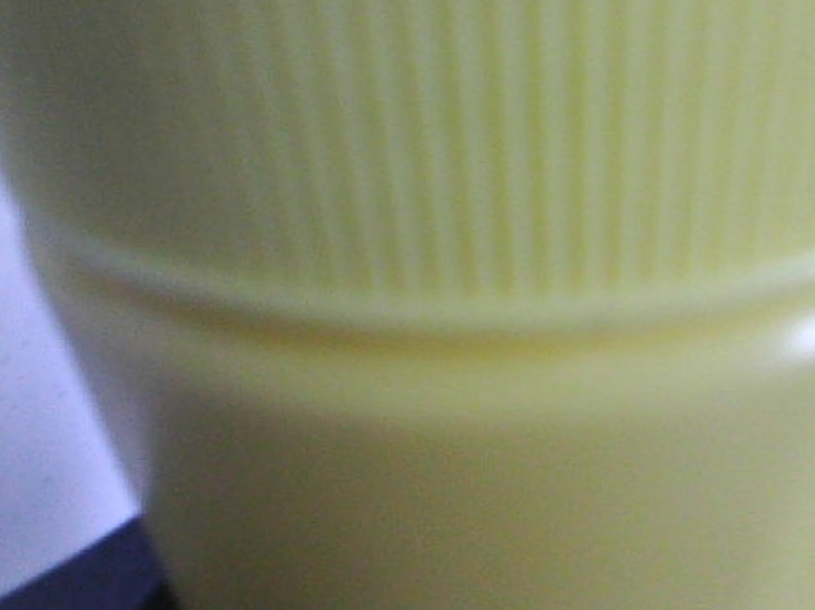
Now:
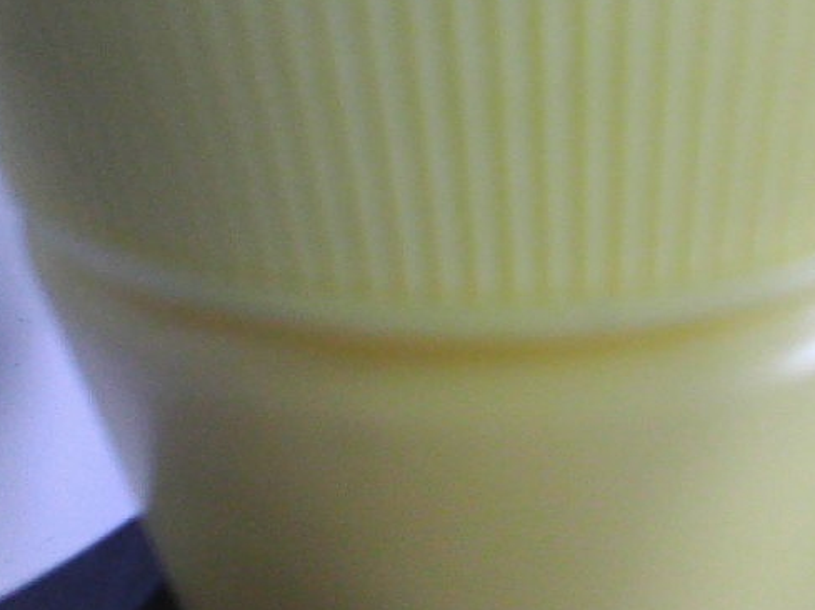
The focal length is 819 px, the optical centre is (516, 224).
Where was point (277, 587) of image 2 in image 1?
on the gripper
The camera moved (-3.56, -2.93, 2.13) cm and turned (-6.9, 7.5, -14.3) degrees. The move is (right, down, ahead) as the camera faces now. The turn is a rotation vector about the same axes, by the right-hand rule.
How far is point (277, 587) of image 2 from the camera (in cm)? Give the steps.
In image 1: it moves with the camera, so can't triangulate
Estimated depth ≈ 4.7 cm
